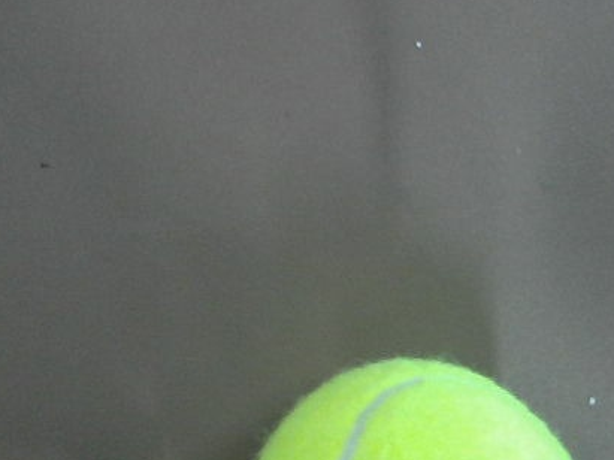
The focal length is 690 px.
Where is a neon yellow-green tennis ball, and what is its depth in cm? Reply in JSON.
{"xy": [399, 438], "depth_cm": 11.9}
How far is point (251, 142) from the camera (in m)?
0.160
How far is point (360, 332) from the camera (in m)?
0.163
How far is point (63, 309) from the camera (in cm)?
15.8
